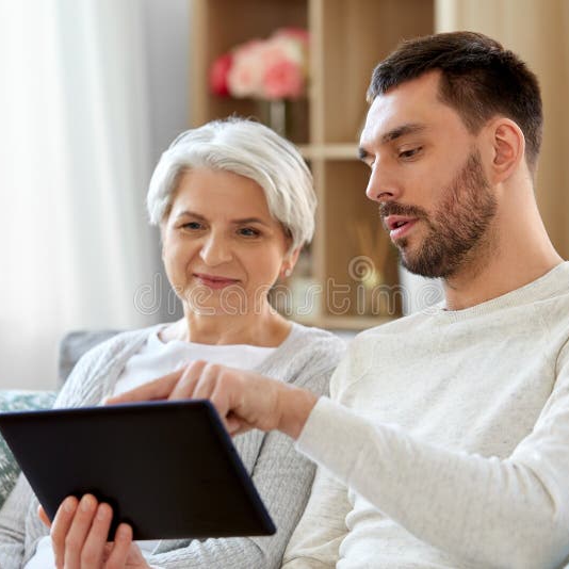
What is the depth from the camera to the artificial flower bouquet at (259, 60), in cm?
259.5
